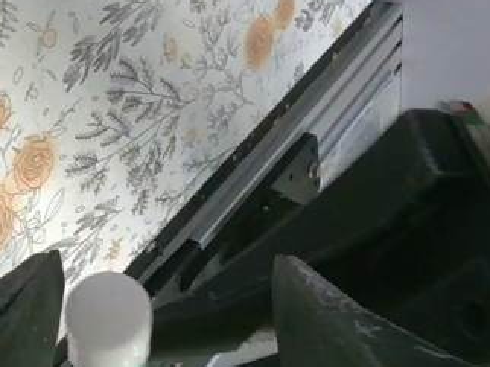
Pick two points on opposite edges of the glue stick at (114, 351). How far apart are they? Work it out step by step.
Actual span: about 1.9 cm
Edge pixels: (69, 351), (148, 351)
Apparent span = 148 - 69 = 79 px
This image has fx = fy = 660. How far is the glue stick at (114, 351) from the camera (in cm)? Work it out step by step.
Distance = focal length * actual span / apparent span = 660 * 1.9 / 79 = 15.9 cm
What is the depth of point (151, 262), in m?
0.453
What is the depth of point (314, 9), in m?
0.545
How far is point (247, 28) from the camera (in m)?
0.469
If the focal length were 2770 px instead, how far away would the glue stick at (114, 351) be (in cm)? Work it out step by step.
Distance = focal length * actual span / apparent span = 2770 * 1.9 / 79 = 66.6 cm
